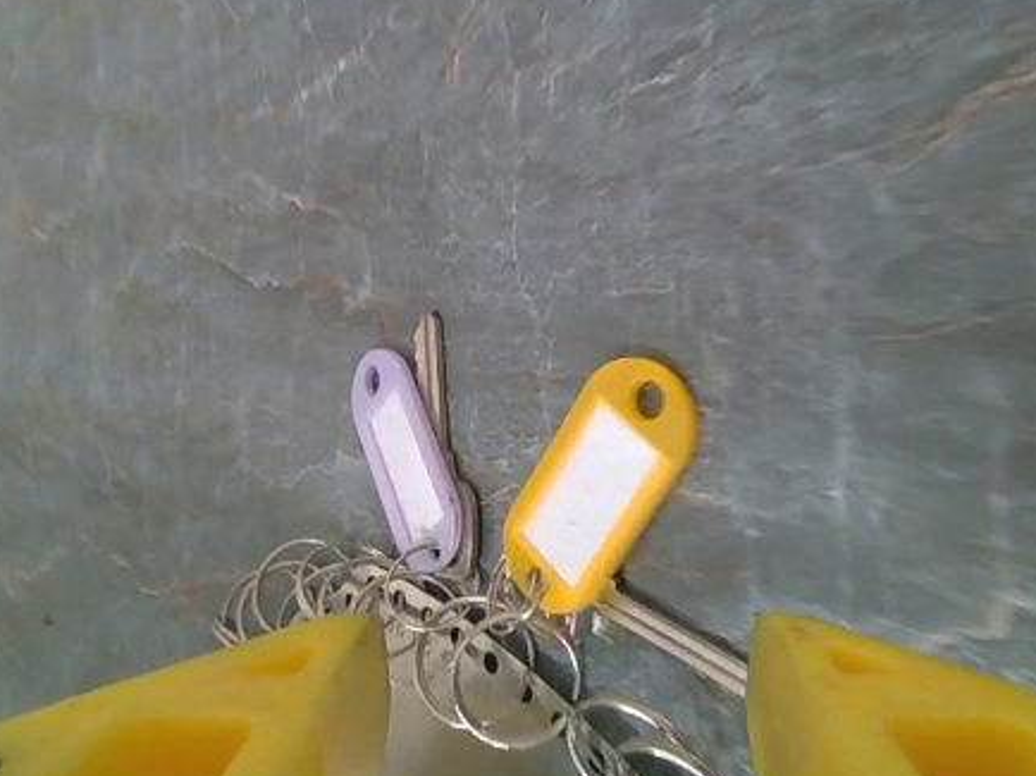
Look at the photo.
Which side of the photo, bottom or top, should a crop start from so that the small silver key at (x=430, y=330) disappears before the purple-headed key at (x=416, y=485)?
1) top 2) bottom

1)

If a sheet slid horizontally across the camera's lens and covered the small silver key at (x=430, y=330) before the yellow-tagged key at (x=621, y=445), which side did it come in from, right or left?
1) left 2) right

1)

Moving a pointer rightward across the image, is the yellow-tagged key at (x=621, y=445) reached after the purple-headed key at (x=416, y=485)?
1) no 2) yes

2)

